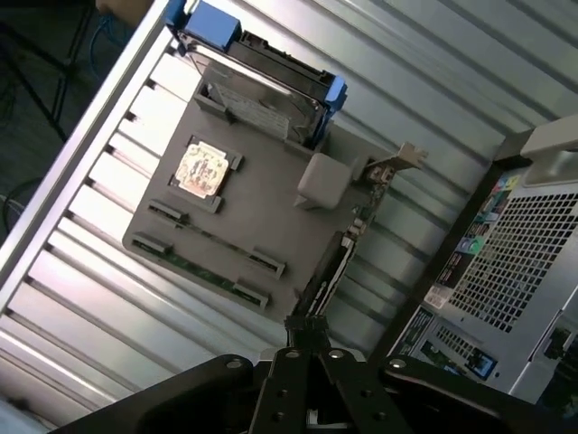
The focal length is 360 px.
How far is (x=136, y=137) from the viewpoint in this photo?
0.365 meters

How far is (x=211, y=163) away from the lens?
13.63 inches

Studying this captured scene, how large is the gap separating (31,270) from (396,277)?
38.0 cm

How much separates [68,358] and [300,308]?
255 mm

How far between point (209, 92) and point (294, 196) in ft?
0.417

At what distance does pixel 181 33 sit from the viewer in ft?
0.703

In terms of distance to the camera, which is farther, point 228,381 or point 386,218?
point 386,218

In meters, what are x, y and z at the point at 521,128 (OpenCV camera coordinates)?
(0.248, -0.098, 0.374)

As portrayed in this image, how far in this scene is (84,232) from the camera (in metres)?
0.365

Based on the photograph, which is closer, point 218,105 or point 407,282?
point 218,105

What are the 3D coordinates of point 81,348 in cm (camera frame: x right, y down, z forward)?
(-21.5, 13.2, 36.7)

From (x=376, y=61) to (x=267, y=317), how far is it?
0.950ft

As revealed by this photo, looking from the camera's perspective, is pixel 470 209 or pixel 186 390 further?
pixel 470 209

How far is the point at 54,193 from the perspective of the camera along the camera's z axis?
0.365 meters

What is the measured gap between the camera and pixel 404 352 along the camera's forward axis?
1.169 feet

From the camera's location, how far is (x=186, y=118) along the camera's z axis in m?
0.359

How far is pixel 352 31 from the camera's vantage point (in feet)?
1.205

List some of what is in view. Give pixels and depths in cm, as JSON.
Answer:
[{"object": "tray", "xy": [262, 218], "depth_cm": 36.1}, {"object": "card", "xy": [330, 268], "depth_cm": 29.1}, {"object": "drive", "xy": [262, 89], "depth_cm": 23.0}, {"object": "case", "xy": [532, 252], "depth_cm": 25.4}, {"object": "ram", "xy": [202, 269], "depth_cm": 35.1}]
